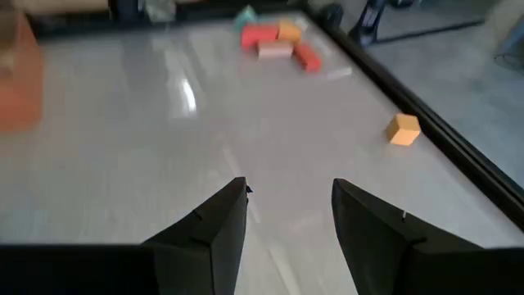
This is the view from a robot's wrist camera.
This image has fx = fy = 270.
If a flashlight at the orange block located at column 403, row 130 were aimed straight at the red block located at column 259, row 33, which way across the photo would its beam point, left or right? Format: JSON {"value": "left"}
Suppose an object were set at the exact midpoint of the red block located at column 259, row 33 and the orange block located at column 403, row 130. Would it show up right of the red block located at column 259, row 33 in the image? Format: JSON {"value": "yes"}
